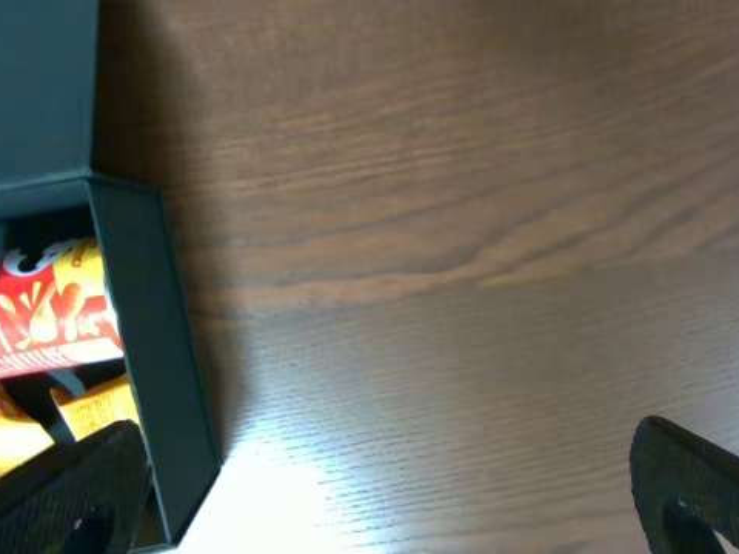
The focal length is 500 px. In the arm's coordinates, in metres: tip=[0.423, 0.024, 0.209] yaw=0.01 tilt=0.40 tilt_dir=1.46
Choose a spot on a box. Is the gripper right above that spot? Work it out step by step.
Box: at (0, 190)
Spot straight below the gripper: (364, 318)
Offset right in the picture ≈ -0.156 m
Offset up in the picture ≈ 0.066 m
Picture right, in the arm's axes = (cos(yaw), sin(yaw)) = (cos(0.01), sin(0.01)) = (1.000, 0.010)
Picture up, in the arm's axes = (-sin(yaw), cos(yaw)) = (-0.010, 1.000)
Move = offset right · picture right + offset up · picture up = -0.156 · (1.000, 0.010) + 0.066 · (-0.010, 1.000) = (-0.157, 0.064) m
Target = tip + move = (0.423, 0.024) + (-0.157, 0.064) = (0.266, 0.088) m
Length of the move = √((-0.157)² + 0.064²) = 0.170 m
Lined up (within 0.02 m)? 0.170 ≥ 0.02, so no
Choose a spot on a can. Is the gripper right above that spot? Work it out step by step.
Can: at (10, 316)
Spot straight below the gripper: (364, 318)
Offset right in the picture ≈ -0.155 m
Offset up in the picture ≈ 0.012 m
Picture right, in the arm's axes = (cos(yaw), sin(yaw)) = (cos(0.01), sin(0.01)) = (1.000, 0.010)
Picture up, in the arm's axes = (-sin(yaw), cos(yaw)) = (-0.010, 1.000)
Move = offset right · picture right + offset up · picture up = -0.155 · (1.000, 0.010) + 0.012 · (-0.010, 1.000) = (-0.155, 0.010) m
Target = tip + move = (0.423, 0.024) + (-0.155, 0.010) = (0.268, 0.034) m
Length of the move = √((-0.155)² + 0.010²) = 0.155 m
Lined up (within 0.02 m)? 0.155 ≥ 0.02, so no
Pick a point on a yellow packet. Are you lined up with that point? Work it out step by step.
Yellow packet: at (105, 407)
Spot straight below the gripper: (364, 318)
Offset right in the picture ≈ -0.131 m
Offset up in the picture ≈ -0.039 m
Picture right, in the arm's axes = (cos(yaw), sin(yaw)) = (cos(0.01), sin(0.01)) = (1.000, 0.010)
Picture up, in the arm's axes = (-sin(yaw), cos(yaw)) = (-0.010, 1.000)
Move = offset right · picture right + offset up · picture up = -0.131 · (1.000, 0.010) + (-0.039) · (-0.010, 1.000) = (-0.131, -0.040) m
Target = tip + move = (0.423, 0.024) + (-0.131, -0.040) = (0.292, -0.016) m
Length of the move = √((-0.131)² + (-0.040)²) = 0.137 m
Lined up (within 0.02 m)? 0.137 ≥ 0.02, so no
